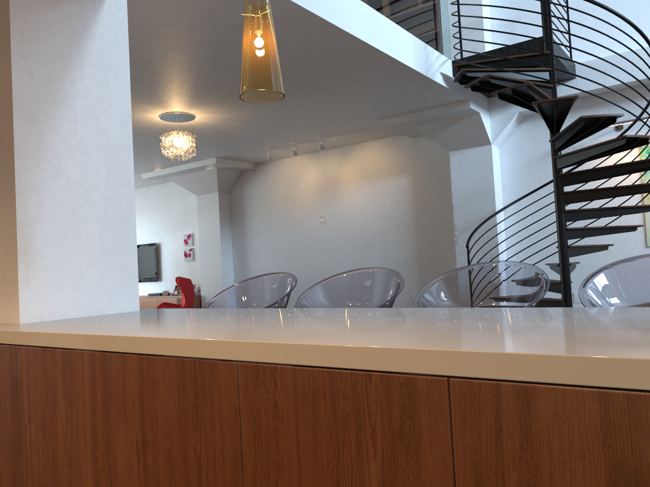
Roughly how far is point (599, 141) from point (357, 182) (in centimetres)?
358

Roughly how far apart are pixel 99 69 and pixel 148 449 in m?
1.97

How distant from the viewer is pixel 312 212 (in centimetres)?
962

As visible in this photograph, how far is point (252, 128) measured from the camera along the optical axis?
7.74m

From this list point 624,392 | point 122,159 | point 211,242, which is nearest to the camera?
point 624,392

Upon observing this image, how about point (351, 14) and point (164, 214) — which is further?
point (164, 214)

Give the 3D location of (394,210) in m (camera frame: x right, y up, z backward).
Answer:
(1.07, 0.51, -8.69)

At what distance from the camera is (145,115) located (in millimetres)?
6824

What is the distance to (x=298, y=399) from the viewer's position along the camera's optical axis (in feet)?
4.25

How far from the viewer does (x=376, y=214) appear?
29.1ft

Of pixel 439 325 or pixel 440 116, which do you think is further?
pixel 440 116

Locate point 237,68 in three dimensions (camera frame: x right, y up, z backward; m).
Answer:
(-0.85, 1.69, -5.44)

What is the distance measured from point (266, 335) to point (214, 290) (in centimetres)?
932

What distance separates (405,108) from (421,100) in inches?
14.2

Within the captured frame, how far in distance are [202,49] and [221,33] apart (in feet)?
1.19

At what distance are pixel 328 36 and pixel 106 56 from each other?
241cm

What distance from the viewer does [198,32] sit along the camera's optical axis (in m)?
4.57

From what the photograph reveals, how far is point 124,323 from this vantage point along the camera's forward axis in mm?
2116

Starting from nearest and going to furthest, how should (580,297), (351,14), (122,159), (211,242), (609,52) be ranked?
(580,297)
(122,159)
(351,14)
(609,52)
(211,242)

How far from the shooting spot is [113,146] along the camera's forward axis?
2.82 metres

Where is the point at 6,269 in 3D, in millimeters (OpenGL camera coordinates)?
(-1393, -115, -2463)

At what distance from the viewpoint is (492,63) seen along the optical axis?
239 inches
